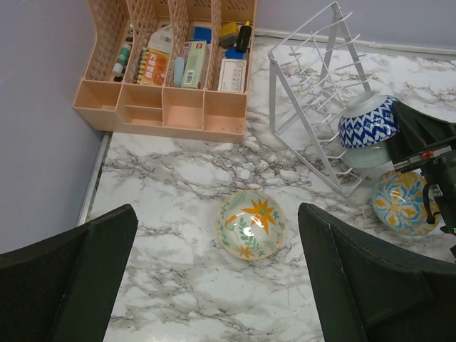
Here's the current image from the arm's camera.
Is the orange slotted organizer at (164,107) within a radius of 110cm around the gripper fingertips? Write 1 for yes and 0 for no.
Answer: 1
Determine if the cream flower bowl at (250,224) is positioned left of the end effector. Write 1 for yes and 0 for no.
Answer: 0
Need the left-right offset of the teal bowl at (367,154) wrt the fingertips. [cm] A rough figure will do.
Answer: 23cm to the right
